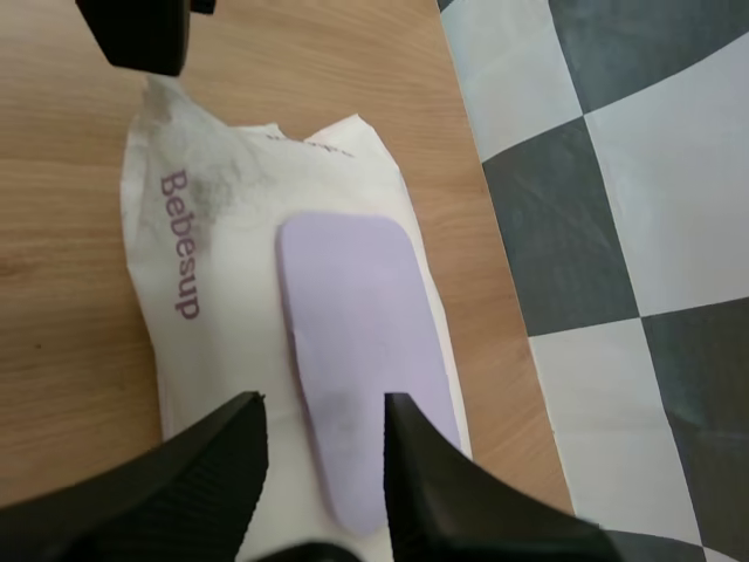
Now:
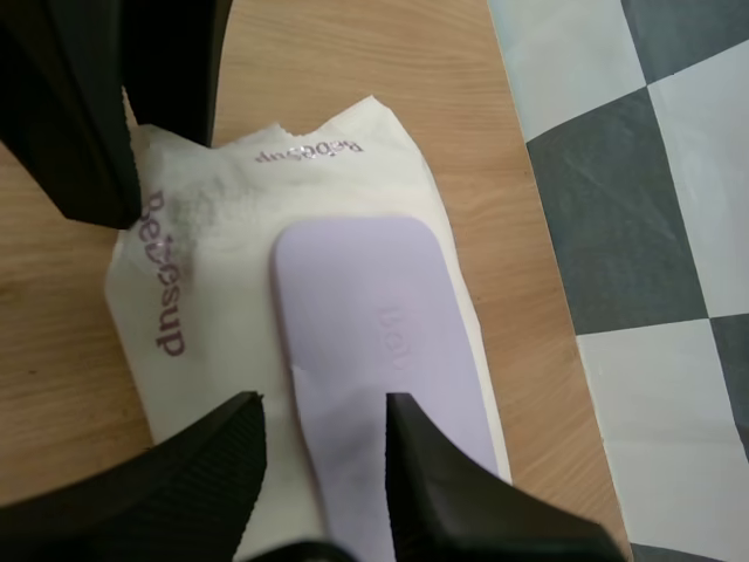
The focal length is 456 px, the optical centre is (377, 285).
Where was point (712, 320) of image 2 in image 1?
[642, 319]
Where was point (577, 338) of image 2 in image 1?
[529, 340]
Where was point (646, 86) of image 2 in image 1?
[583, 115]
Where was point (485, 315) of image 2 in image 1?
[446, 315]
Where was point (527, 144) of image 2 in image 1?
[482, 164]
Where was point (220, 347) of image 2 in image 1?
[225, 314]
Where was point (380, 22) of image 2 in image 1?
[353, 50]
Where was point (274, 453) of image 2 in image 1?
[270, 408]
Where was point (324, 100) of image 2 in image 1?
[303, 116]
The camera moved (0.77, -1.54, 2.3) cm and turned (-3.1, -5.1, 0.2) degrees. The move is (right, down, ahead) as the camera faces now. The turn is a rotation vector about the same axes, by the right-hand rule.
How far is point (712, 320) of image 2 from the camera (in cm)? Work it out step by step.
Match in image 1: (642, 319)
Lens distortion: small
Without the rotation = (642, 319) rotated by (3.1, 5.1, -0.2) degrees = (699, 294)
Parallax in y = 294 − 320 = -26 px
Pixels from centre = 294 − 285 = 9 px
Depth = (focal length × move down − pixels from centre × move ahead) ÷ parallax = (456 × (-1.54) − 9 × 2.3) ÷ (-26) = (-702.24 − 20.7) ÷ (-26) = -722.94 ÷ (-26) = 27.8 cm
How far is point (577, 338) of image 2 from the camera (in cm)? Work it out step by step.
Match in image 1: (529, 340)
Lens distortion: small
Without the rotation = (529, 340) rotated by (3.1, 5.1, -0.2) degrees = (575, 316)
Parallax in y = 316 − 338 = -22 px
Pixels from centre = 316 − 285 = 31 px
Depth = (focal length × move down − pixels from centre × move ahead) ÷ parallax = (456 × (-1.54) − 31 × 2.3) ÷ (-22) = (-702.24 − 71.3) ÷ (-22) = -773.54 ÷ (-22) = 35.2 cm
